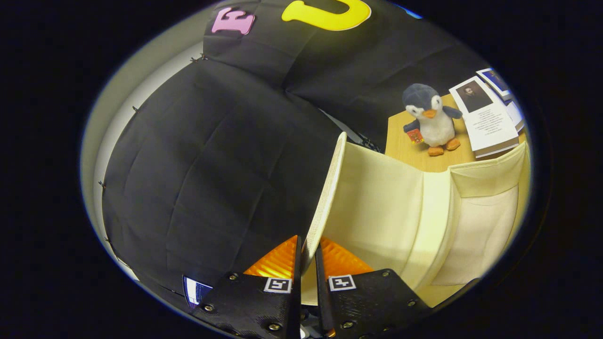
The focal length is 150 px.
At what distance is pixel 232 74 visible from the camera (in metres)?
0.643

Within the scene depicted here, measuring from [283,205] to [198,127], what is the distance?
58.7 centimetres

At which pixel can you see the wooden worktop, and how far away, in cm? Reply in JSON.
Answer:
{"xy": [405, 146], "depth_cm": 48.9}

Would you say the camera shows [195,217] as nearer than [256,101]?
Yes

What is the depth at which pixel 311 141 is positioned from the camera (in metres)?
0.812

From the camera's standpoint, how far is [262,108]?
711mm

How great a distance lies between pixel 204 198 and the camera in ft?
1.763

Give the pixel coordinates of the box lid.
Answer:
[325,197]

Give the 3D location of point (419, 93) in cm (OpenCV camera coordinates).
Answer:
(25.3, -21.0, 22.5)

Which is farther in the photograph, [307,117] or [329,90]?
[307,117]

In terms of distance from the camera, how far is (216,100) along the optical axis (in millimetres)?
602

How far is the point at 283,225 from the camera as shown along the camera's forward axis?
683mm

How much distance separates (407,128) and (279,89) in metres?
0.741

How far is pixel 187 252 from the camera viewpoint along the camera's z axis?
1.454 feet

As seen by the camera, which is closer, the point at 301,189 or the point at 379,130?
the point at 301,189

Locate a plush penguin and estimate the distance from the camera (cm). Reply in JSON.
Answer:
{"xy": [430, 120], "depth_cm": 26.4}

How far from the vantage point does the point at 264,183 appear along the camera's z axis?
0.673 m

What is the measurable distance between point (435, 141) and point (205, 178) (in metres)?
0.824

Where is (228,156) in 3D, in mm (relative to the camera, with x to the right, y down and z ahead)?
(-342, -98, 612)

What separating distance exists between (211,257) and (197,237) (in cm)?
12.4
